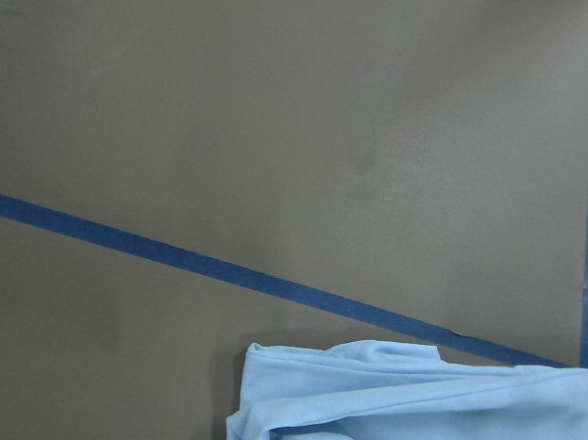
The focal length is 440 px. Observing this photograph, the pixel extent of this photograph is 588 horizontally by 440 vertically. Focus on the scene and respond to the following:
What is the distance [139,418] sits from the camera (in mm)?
199

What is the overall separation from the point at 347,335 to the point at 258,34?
18.4cm

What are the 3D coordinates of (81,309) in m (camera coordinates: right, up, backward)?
(-0.098, -0.041, -0.202)

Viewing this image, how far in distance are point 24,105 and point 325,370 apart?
0.20 metres

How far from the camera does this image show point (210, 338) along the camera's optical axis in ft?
0.71

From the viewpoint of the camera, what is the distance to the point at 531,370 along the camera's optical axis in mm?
247

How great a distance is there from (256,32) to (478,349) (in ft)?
0.76

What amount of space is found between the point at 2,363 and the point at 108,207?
0.269ft

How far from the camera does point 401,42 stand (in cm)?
29.5

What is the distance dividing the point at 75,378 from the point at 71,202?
83 mm

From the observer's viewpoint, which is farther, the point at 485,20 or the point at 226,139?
the point at 485,20

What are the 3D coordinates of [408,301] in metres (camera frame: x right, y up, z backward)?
(0.066, -0.047, -0.254)

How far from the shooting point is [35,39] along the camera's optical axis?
229mm

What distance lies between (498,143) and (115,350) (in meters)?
0.27

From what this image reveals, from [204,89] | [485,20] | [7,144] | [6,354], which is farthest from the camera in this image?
[485,20]

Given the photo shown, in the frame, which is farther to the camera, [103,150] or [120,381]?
[103,150]

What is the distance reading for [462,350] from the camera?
0.838 ft

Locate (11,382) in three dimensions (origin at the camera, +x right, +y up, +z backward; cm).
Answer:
(-12.3, -7.1, -18.9)

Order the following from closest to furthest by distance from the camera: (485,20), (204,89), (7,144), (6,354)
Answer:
(6,354) < (7,144) < (204,89) < (485,20)

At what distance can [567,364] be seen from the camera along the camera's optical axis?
0.27 meters

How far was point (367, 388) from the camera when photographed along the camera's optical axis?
21.9cm

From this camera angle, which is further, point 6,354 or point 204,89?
point 204,89

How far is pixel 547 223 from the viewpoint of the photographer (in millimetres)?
296
